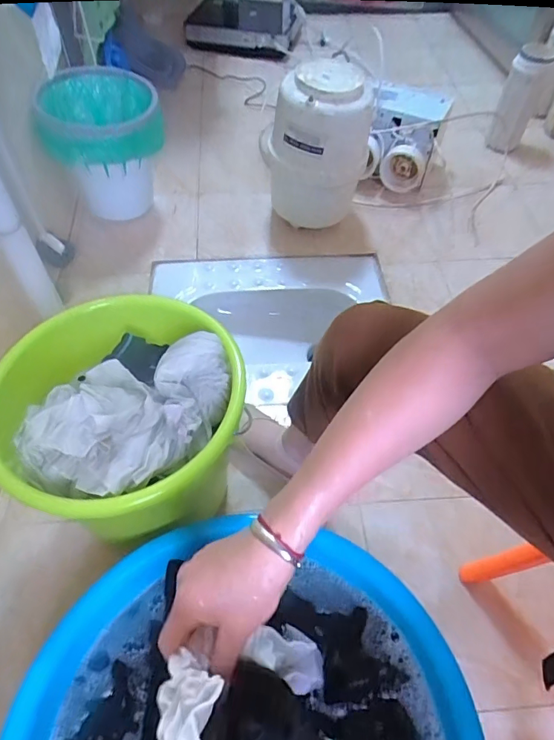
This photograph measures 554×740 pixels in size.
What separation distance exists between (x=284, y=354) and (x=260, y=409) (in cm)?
31.2

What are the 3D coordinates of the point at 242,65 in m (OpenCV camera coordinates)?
(-0.118, -1.049, 1.635)

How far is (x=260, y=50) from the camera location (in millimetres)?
1656

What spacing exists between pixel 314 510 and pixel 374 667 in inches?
13.28

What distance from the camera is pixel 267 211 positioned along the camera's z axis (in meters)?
1.268

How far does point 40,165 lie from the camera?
3.383 feet

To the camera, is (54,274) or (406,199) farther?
(406,199)

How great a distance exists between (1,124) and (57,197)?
0.180 metres

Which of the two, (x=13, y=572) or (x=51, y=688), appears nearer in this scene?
(x=51, y=688)

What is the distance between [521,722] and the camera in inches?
25.55

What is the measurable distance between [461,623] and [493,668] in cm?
6.5

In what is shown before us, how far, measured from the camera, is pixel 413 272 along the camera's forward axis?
1.175 m

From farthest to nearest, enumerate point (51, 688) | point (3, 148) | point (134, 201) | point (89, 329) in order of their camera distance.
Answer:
point (134, 201) > point (3, 148) > point (89, 329) > point (51, 688)

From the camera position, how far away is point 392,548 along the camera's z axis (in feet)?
2.496

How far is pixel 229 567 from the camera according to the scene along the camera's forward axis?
1.160 ft

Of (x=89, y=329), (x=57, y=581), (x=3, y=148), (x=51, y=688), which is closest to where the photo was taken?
(x=51, y=688)

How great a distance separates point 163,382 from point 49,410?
0.440 feet

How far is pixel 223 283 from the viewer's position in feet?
3.725

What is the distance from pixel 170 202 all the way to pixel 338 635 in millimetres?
1084

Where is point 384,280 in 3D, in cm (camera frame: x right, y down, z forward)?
(26.7, -22.2, 117.5)

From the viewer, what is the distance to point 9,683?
25.86 inches

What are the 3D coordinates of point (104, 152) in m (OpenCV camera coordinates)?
(-0.363, -0.457, 0.997)
